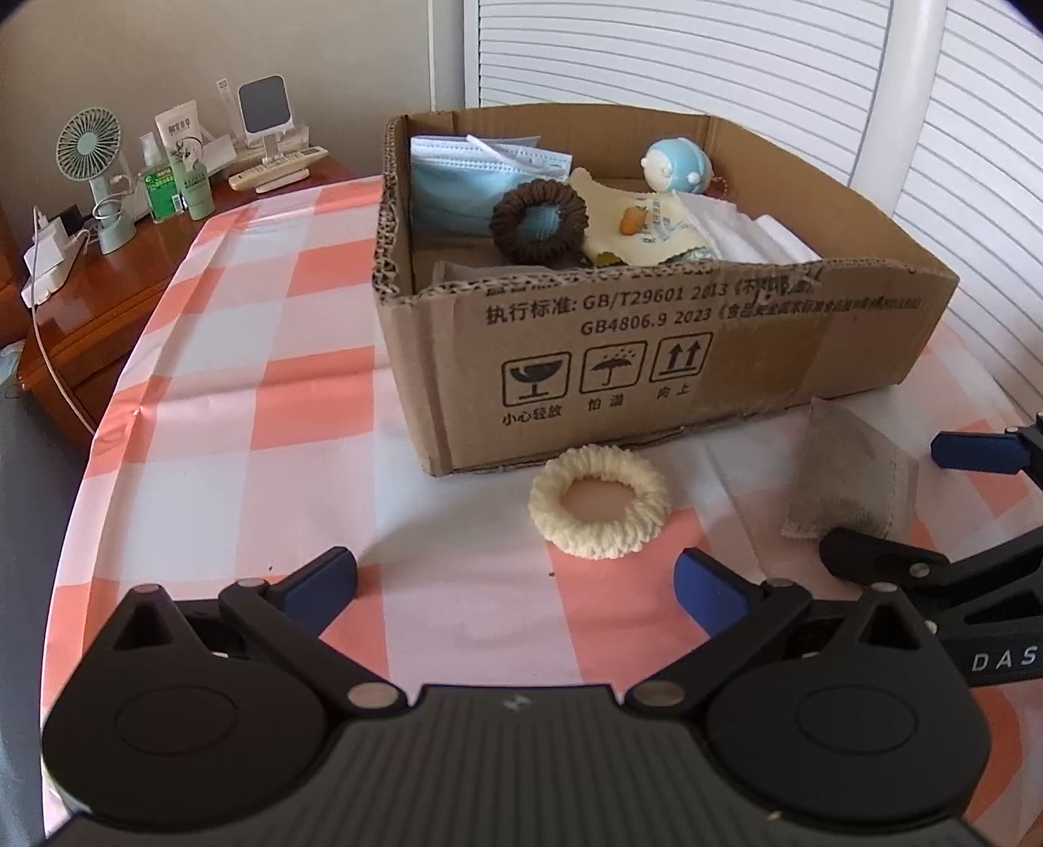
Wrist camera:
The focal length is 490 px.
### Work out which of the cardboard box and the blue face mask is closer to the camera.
Pretty sure it's the cardboard box.

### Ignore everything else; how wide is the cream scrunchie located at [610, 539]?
About 4.6 cm.

